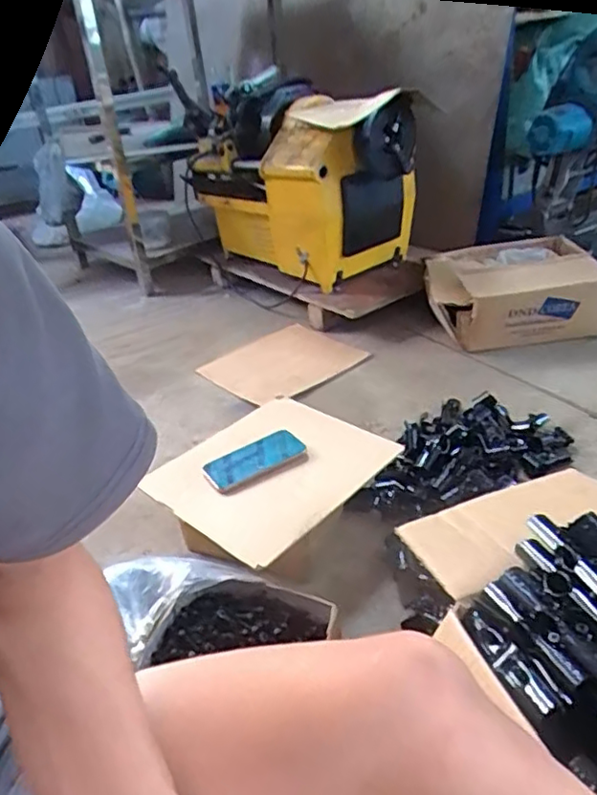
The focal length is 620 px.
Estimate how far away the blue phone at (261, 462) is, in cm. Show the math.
Edges: (208, 482), (300, 440)
Real size across the view ≈ 15.0 cm
Size in the image = √((300 − 208)² + (482 − 440)²) = 101 px
Depth = focal length × real size ÷ size in the image = 620 × 15.0 ÷ 101 = 92.1 cm
